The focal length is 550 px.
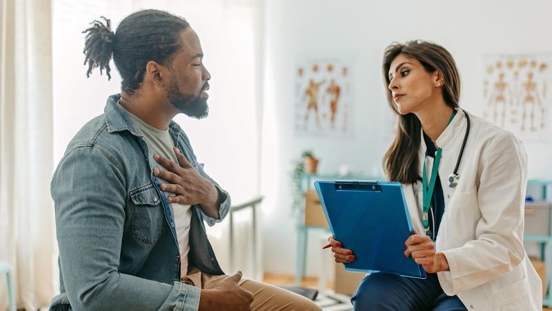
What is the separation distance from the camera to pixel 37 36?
307 centimetres

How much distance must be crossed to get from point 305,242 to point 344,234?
112 inches

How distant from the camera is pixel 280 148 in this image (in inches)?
182

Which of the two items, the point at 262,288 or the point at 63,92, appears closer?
the point at 262,288

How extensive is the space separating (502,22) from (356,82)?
1.16 m

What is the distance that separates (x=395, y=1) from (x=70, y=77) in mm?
2524

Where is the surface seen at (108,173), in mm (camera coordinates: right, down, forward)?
(-392, 43, 1293)

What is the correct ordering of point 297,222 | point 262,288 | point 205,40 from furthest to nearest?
point 297,222, point 205,40, point 262,288

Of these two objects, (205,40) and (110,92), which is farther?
(205,40)

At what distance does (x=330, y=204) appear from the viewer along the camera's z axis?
1599 mm

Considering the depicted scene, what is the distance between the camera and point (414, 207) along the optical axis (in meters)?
1.87

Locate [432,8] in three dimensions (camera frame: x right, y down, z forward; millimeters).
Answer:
(1204, -1125, 4234)

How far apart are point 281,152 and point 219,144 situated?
3.00 feet

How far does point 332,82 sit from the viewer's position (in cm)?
445

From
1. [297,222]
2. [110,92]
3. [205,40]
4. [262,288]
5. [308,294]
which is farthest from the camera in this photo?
[297,222]

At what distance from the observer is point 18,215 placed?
311 cm

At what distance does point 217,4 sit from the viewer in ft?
12.4

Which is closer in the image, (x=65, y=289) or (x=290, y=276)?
(x=65, y=289)

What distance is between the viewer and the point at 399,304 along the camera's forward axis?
67.2 inches

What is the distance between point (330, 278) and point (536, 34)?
239 cm

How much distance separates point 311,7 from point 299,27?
187 millimetres

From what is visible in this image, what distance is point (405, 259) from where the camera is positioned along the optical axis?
5.29 feet

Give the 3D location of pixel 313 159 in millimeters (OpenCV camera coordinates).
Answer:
(290, 29, 4262)
